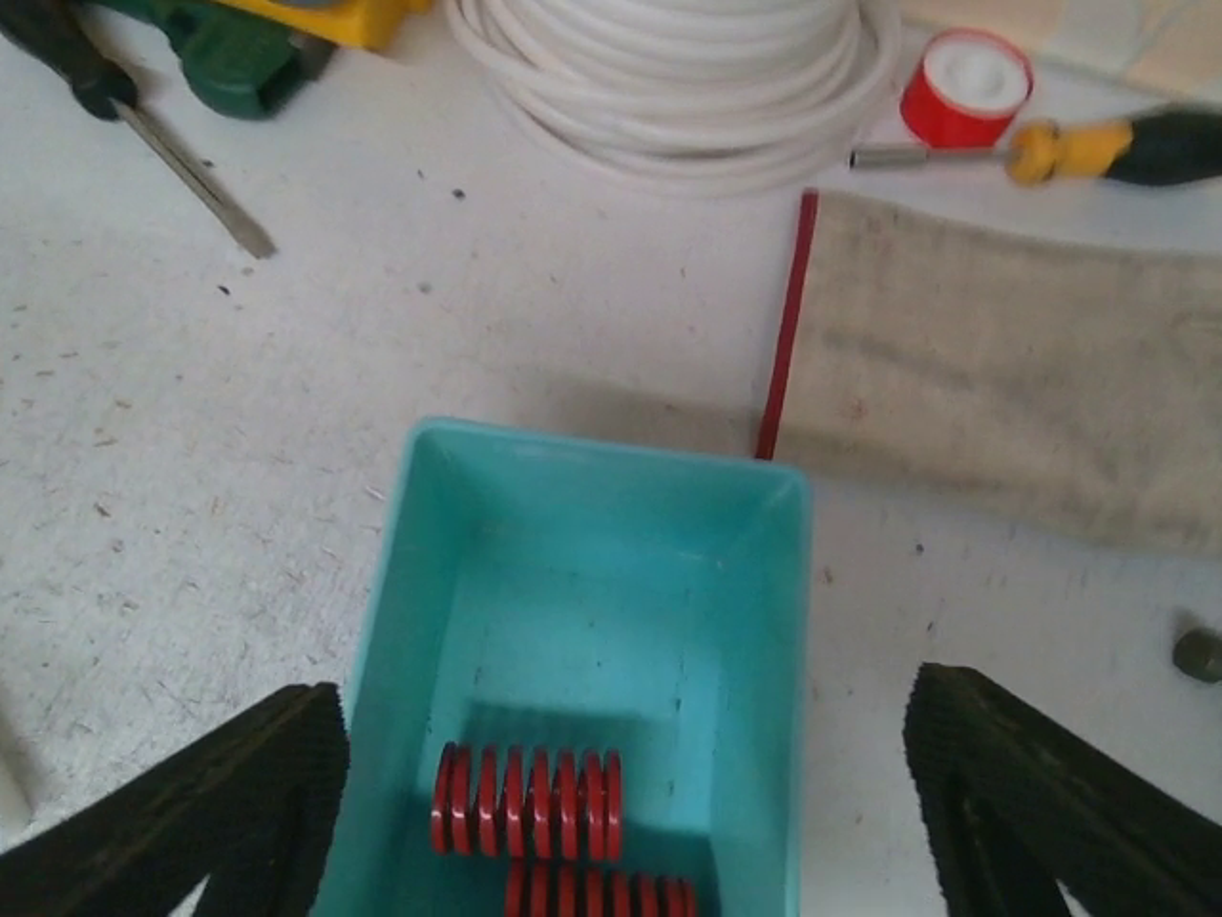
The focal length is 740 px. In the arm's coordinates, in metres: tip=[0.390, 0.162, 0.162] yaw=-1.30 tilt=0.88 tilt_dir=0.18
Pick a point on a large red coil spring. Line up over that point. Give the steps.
Large red coil spring: pixel (566, 812)
Going straight down, the gripper lands at: (573, 745)
Offset right in the image ≈ -0.002 m
Offset up in the image ≈ -0.017 m
Image right, in the arm's axes = (cos(yaw), sin(yaw)) = (cos(-1.30), sin(-1.30)) = (0.267, -0.964)
Image up, in the arm's axes = (-sin(yaw), cos(yaw)) = (0.964, 0.267)
Move = offset right × image right + offset up × image up = -0.002 × (0.267, -0.964) + (-0.017) × (0.964, 0.267) = (-0.017, -0.003) m
Target = tip + move = (0.390, 0.162) + (-0.017, -0.003) = (0.373, 0.159) m
Distance to move = √((-0.017)² + (-0.003)²) = 0.017 m
Lined up already (within 0.02 m)? 0.017 < 0.02, so yes
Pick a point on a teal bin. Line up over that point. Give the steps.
Teal bin: pixel (600, 597)
Going straight down, the gripper lands at: (573, 745)
Offset right in the image ≈ 0.009 m
Offset up in the image ≈ 0.047 m
Image right, in the arm's axes = (cos(yaw), sin(yaw)) = (cos(-1.30), sin(-1.30)) = (0.267, -0.964)
Image up, in the arm's axes = (-sin(yaw), cos(yaw)) = (0.964, 0.267)
Move = offset right × image right + offset up × image up = 0.009 × (0.267, -0.964) + 0.047 × (0.964, 0.267) = (0.048, 0.004) m
Target = tip + move = (0.390, 0.162) + (0.048, 0.004) = (0.438, 0.166) m
Distance to move = √(0.048² + 0.004²) = 0.048 m
Lined up already (within 0.02 m)? 0.048 ≥ 0.02, so no
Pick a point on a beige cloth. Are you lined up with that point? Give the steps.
Beige cloth: pixel (1033, 381)
Going straight down, the gripper lands at: (573, 745)
Offset right in the image ≈ 0.169 m
Offset up in the image ≈ 0.125 m
Image right, in the arm's axes = (cos(yaw), sin(yaw)) = (cos(-1.30), sin(-1.30)) = (0.267, -0.964)
Image up, in the arm's axes = (-sin(yaw), cos(yaw)) = (0.964, 0.267)
Move = offset right × image right + offset up × image up = 0.169 × (0.267, -0.964) + 0.125 × (0.964, 0.267) = (0.166, -0.130) m
Target = tip + move = (0.390, 0.162) + (0.166, -0.130) = (0.556, 0.032) m
Distance to move = √(0.166² + (-0.130)²) = 0.211 m
Lined up (within 0.02 m)? 0.211 ≥ 0.02, so no
